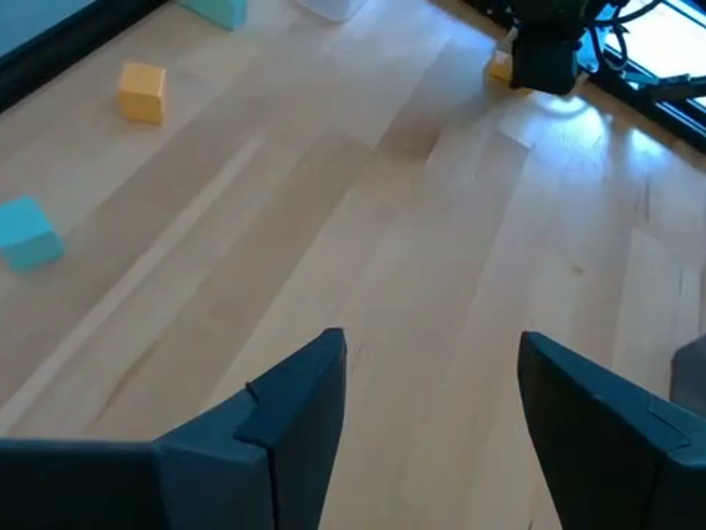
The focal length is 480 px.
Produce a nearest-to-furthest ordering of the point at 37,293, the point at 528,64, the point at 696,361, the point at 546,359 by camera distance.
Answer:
the point at 546,359
the point at 37,293
the point at 696,361
the point at 528,64

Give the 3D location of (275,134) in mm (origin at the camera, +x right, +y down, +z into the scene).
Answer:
(-68, -116, 432)

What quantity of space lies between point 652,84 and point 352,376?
0.575 meters

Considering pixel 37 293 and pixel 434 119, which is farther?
pixel 434 119

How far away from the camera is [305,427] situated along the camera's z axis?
72mm

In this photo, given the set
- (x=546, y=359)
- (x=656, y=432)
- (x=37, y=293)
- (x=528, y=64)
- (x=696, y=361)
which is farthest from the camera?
(x=528, y=64)

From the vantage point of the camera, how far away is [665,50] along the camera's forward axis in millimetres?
699

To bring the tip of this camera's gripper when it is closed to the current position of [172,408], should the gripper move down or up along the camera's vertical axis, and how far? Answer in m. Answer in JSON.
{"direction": "down", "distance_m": 0.070}

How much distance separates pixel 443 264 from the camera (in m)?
0.414

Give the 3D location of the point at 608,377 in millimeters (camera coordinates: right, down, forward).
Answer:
(43, 19, 76)

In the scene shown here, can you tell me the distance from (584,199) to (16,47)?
21.11 inches

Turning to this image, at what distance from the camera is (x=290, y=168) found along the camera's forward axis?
1.375 ft

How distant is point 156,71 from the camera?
1.283ft

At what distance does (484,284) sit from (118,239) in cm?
29.2

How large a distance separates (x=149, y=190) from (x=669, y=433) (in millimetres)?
379

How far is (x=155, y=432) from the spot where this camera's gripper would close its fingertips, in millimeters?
249

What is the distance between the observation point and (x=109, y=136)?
1.269ft

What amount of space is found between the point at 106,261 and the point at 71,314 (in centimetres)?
4.2

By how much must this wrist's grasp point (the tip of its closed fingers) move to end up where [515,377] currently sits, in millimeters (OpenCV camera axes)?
(115, 72, 272)

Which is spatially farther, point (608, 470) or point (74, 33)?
point (74, 33)

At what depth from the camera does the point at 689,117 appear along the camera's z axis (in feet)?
2.055

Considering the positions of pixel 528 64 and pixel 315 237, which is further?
pixel 528 64

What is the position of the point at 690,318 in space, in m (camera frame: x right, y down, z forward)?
(0.352, 0.056, 0.465)

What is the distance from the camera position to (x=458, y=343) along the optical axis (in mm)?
381

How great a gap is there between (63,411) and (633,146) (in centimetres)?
64.8

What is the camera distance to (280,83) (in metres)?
0.462

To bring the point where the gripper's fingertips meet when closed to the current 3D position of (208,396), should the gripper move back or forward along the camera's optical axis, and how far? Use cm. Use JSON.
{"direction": "forward", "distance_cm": 20.7}
